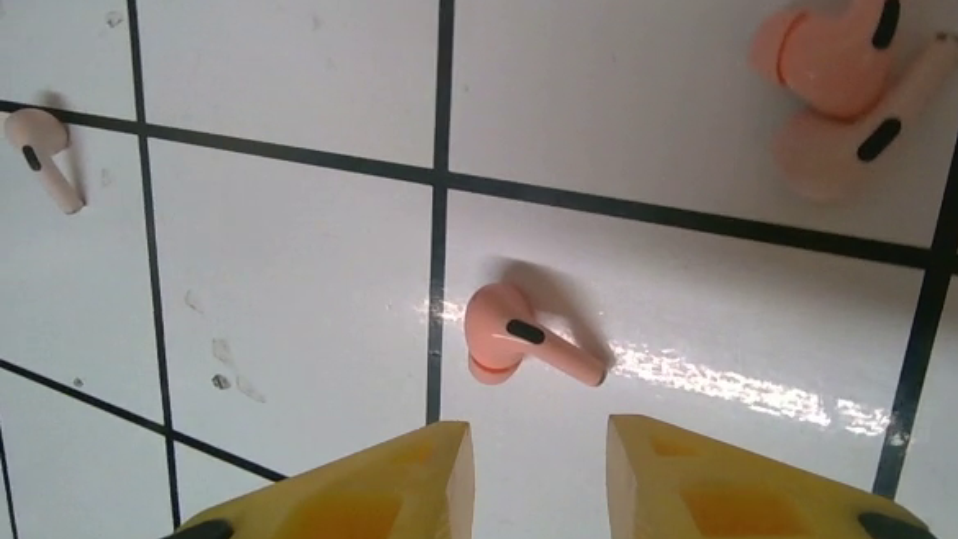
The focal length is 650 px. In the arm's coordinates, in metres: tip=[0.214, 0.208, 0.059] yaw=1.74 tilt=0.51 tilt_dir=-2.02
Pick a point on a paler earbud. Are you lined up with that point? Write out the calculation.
Paler earbud: pixel (41, 158)
Where the gripper would land: (632, 336)
Error right in the picture ≈ -0.174 m
Error up in the picture ≈ 0.037 m
Picture right, in the arm's axes = (cos(yaw), sin(yaw)) = (cos(1.74), sin(1.74)) = (-0.168, 0.986)
Picture up, in the arm's axes = (-sin(yaw), cos(yaw)) = (-0.986, -0.168)
Move = error right × picture right + error up × picture up = -0.174 × (-0.168, 0.986) + 0.037 × (-0.986, -0.168) = (-0.007, -0.178) m
New position = tip + move = (0.214, 0.208) + (-0.007, -0.178) = (0.207, 0.030) m
Distance to move = √((-0.007)² + (-0.178)²) = 0.178 m
Lined up (within 0.02 m)? 0.178 ≥ 0.02, so no
